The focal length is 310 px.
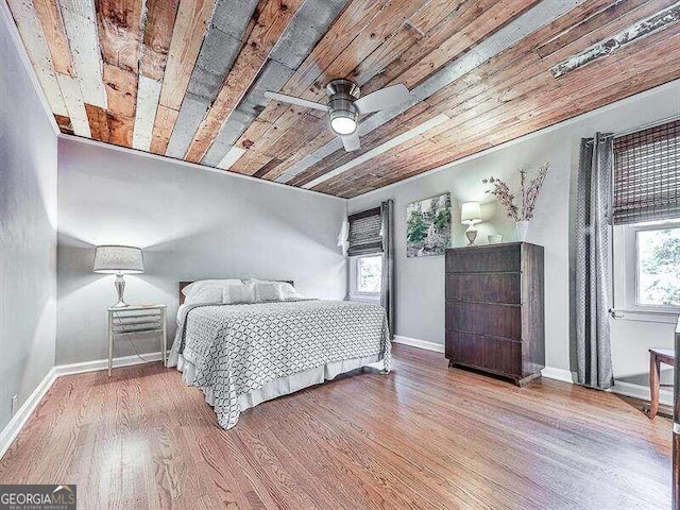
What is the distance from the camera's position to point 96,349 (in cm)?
340

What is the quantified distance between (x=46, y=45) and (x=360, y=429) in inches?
132

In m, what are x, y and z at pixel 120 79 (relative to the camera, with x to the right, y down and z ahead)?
(-1.72, -1.38, 2.41)

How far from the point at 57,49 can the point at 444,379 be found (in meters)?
4.13

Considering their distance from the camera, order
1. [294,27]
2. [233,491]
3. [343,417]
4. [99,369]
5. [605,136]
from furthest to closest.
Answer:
[99,369] → [605,136] → [343,417] → [294,27] → [233,491]

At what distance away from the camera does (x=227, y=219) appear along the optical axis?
439cm

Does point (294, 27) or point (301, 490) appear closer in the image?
point (301, 490)

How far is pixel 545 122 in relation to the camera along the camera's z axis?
10.1 ft

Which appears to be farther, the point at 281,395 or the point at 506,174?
the point at 506,174

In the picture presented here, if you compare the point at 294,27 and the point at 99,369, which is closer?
the point at 294,27

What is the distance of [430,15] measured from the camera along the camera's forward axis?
1.80 meters

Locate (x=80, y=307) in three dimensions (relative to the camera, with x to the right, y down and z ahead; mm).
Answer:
(-2820, 571, 3342)

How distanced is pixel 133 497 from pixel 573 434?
2.59m

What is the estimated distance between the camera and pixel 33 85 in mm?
2418

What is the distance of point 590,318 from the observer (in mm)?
2803

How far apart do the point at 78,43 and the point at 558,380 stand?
4.82m

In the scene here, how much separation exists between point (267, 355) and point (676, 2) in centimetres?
343

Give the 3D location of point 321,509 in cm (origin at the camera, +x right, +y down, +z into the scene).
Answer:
(-8, 115, 139)

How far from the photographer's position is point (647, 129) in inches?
102

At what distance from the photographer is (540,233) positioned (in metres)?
3.29

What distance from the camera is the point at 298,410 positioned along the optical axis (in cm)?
239

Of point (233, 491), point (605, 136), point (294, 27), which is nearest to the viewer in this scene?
point (233, 491)

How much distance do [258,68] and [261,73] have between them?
8 centimetres
